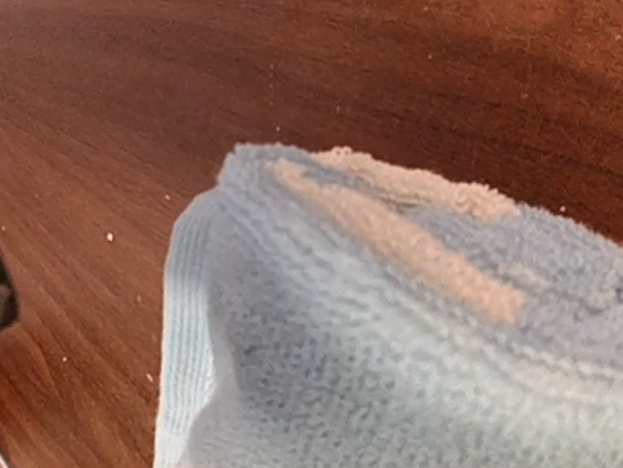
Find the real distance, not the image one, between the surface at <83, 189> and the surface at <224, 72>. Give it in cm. 7.6 centimetres
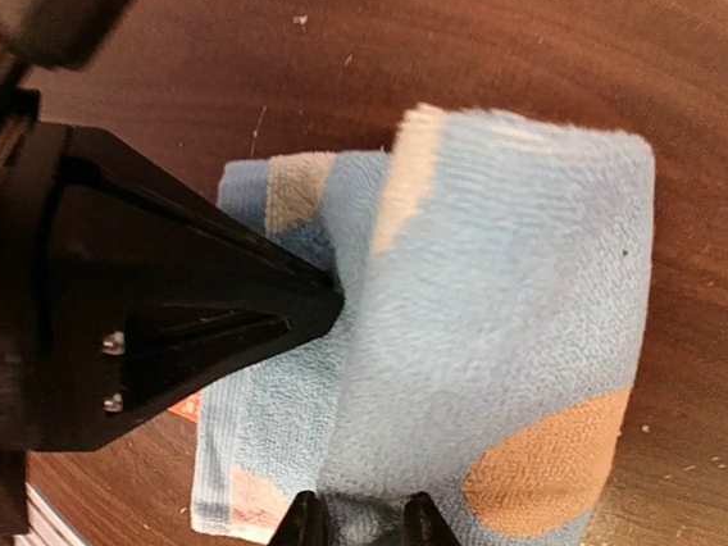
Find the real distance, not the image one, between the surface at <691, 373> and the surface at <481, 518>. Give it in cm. 7.3 centimetres
